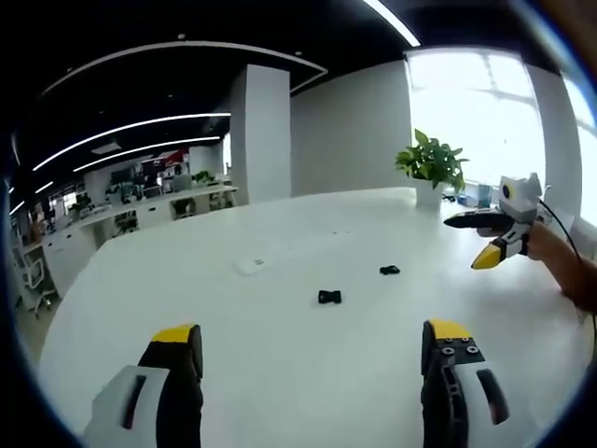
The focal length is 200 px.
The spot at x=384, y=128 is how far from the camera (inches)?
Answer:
About 84.8 in.
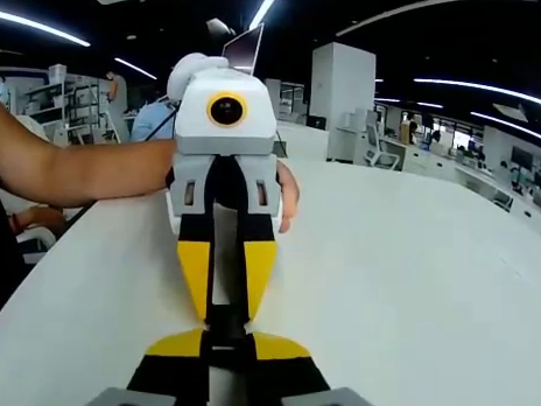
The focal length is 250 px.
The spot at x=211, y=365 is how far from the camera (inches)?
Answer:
About 4.1 in.
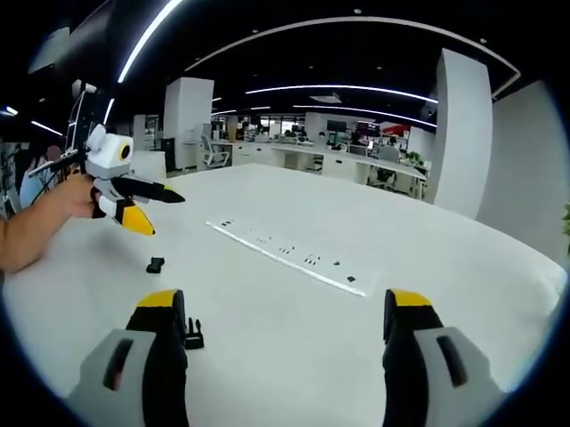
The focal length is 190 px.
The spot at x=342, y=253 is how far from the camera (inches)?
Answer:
About 10.6 in.
